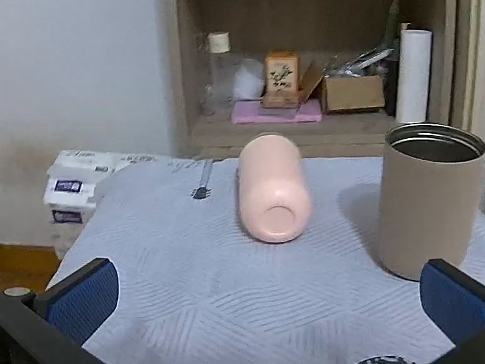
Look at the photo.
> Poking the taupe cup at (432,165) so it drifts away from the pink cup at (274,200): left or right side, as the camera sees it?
Left.
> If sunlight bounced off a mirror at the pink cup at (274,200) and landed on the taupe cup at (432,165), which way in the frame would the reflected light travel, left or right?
Right.
